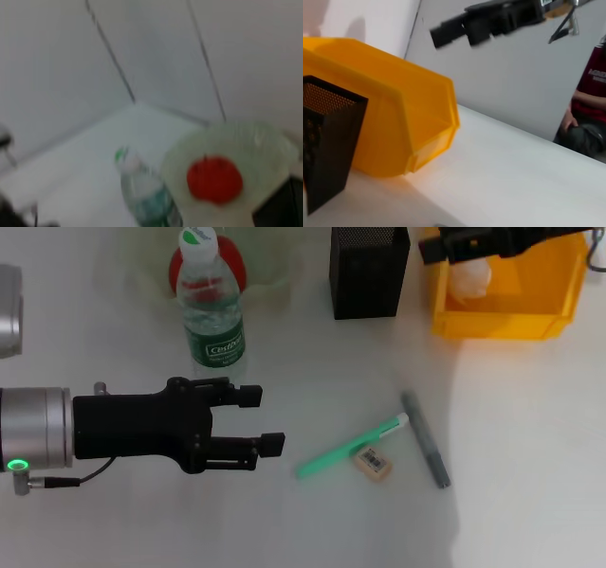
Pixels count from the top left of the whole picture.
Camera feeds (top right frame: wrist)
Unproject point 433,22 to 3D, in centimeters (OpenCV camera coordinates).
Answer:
(-4.9, -21.1, 82.0)

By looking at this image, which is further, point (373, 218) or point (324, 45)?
point (324, 45)

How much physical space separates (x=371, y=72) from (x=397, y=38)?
0.275 metres

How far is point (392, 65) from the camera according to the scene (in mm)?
522

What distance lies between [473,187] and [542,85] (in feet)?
1.228

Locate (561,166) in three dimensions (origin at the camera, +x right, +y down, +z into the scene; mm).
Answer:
(195, 96, 650)

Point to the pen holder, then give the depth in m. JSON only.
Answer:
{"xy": [327, 132], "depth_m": 0.305}

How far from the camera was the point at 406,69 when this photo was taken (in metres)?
0.515

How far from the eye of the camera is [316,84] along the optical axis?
0.370m

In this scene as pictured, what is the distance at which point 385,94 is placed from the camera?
38.5 centimetres

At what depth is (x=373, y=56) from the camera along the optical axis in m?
0.531

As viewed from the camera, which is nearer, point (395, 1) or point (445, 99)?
point (445, 99)

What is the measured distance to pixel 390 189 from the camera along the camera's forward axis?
1.363ft

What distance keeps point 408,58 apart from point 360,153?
0.475m

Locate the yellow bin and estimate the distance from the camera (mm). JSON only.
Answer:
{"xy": [390, 120], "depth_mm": 389}

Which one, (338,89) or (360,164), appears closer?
(338,89)

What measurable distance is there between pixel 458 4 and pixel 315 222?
1.947 ft

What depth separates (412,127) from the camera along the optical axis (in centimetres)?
50.6

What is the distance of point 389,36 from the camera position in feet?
2.446
